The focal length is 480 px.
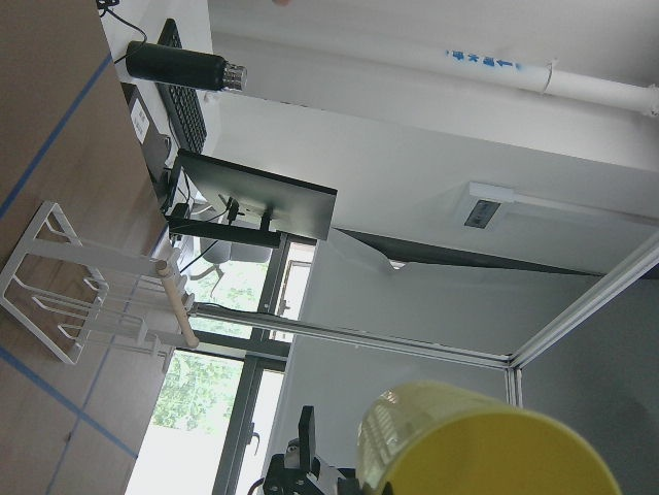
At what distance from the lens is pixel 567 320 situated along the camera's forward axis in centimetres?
107.2

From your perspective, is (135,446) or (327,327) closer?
(135,446)

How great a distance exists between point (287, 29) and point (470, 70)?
913 millimetres

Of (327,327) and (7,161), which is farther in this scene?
(327,327)

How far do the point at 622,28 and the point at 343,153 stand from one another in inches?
61.02

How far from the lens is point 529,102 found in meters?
2.435

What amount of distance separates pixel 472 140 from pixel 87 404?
6.601 feet

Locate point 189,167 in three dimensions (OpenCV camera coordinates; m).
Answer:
(-0.283, -0.167, 0.967)

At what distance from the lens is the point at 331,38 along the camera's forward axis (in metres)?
2.339

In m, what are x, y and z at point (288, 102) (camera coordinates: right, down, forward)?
(-0.195, -0.700, 2.272)

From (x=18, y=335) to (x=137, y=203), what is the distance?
1.103 ft

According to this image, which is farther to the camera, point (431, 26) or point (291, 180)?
point (431, 26)

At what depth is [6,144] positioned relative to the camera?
1.622 ft

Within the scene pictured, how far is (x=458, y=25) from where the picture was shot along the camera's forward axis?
2538 mm

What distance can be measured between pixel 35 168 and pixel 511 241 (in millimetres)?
2793

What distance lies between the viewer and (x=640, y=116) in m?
2.474

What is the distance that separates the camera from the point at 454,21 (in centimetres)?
252.3

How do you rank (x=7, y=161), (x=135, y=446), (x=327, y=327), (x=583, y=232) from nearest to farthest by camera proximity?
(x=7, y=161)
(x=135, y=446)
(x=327, y=327)
(x=583, y=232)

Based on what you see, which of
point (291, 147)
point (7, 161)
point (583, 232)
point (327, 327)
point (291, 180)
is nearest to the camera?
point (7, 161)

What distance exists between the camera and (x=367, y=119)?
227.9cm

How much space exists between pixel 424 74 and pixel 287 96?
0.727 m

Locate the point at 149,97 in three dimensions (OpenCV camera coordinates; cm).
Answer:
(-40.0, -33.9, 106.1)

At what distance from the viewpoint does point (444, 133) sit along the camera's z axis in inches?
90.01
